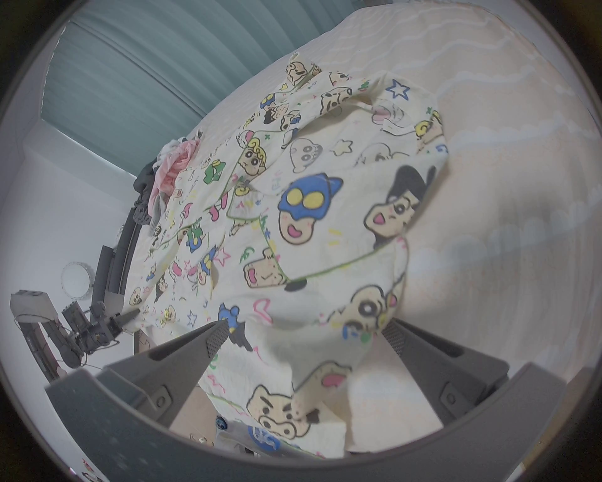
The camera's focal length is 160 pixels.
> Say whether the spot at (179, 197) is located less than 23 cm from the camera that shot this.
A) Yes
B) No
B) No
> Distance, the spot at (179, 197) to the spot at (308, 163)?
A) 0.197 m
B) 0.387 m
B) 0.387 m
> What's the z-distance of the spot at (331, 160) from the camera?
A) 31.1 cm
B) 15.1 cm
B) 15.1 cm
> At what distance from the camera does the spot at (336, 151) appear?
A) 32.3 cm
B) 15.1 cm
B) 15.1 cm
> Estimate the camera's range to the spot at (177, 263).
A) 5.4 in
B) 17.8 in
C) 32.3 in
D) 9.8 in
D) 9.8 in
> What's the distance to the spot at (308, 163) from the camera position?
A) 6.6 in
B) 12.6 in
A) 6.6 in
